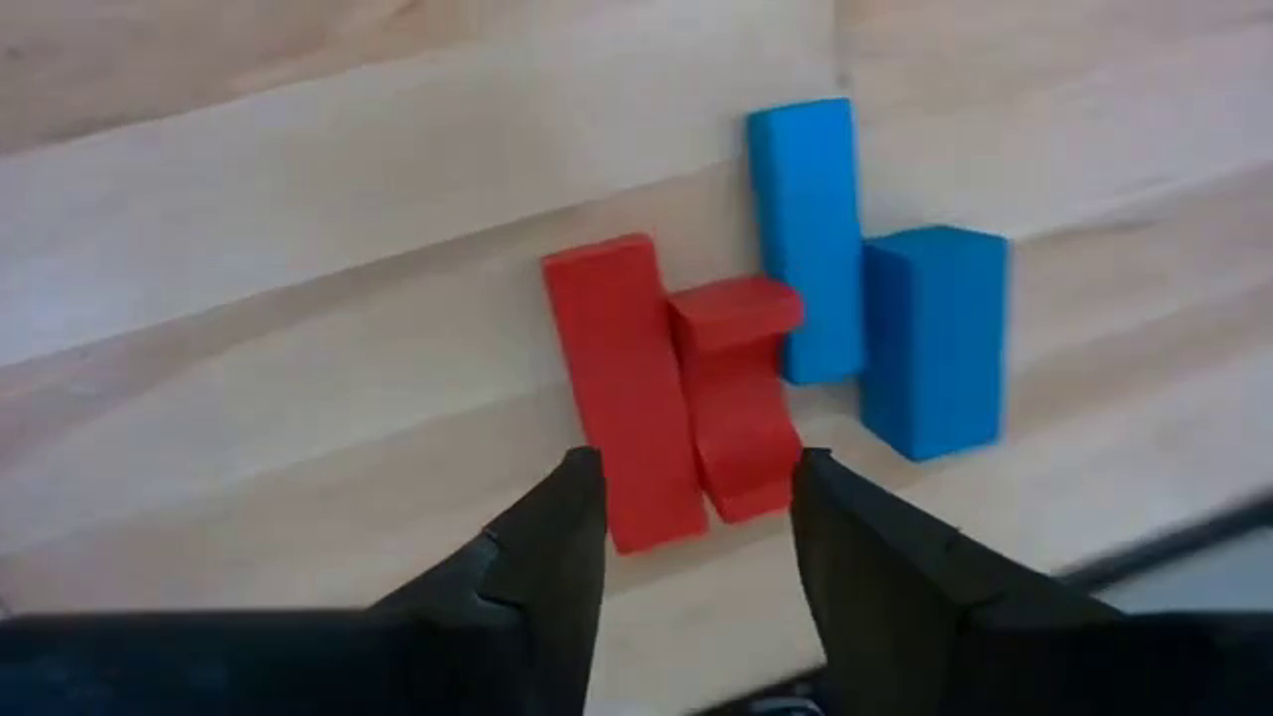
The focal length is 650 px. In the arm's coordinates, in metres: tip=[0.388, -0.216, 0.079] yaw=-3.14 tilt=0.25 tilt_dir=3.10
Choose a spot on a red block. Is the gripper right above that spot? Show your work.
Red block: at (607, 297)
Going straight down, the gripper lands at: (617, 349)
Offset right in the picture: about -0.003 m
Offset up in the picture: about 0.014 m
Picture right, in the arm's axes = (cos(yaw), sin(yaw)) = (cos(-3.14), sin(-3.14)) = (-1.000, -0.002)
Picture up, in the arm's axes = (-sin(yaw), cos(yaw)) = (0.002, -1.000)
Move = offset right * picture right + offset up * picture up = -0.003 * (-1.000, -0.002) + 0.014 * (0.002, -1.000) = (0.003, -0.014) m
Target = tip + move = (0.388, -0.216) + (0.003, -0.014) = (0.391, -0.230) m
Distance to move = sqrt(0.003^2 + (-0.014)^2) = 0.014 m
Lined up (within 0.02 m)? 0.014 < 0.02, so yes
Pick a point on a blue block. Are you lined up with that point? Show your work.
Blue block: at (798, 132)
Going straight down, the gripper lands at: (617, 349)
Offset right in the picture: about 0.047 m
Offset up in the picture: about 0.054 m
Picture right, in the arm's axes = (cos(yaw), sin(yaw)) = (cos(-3.14), sin(-3.14)) = (-1.000, -0.002)
Picture up, in the arm's axes = (-sin(yaw), cos(yaw)) = (0.002, -1.000)
Move = offset right * picture right + offset up * picture up = 0.047 * (-1.000, -0.002) + 0.054 * (0.002, -1.000) = (-0.047, -0.054) m
Target = tip + move = (0.388, -0.216) + (-0.047, -0.054) = (0.341, -0.270) m
Distance to move = sqrt((-0.047)^2 + (-0.054)^2) = 0.072 m
Lined up (within 0.02 m)? 0.072 >= 0.02, so no
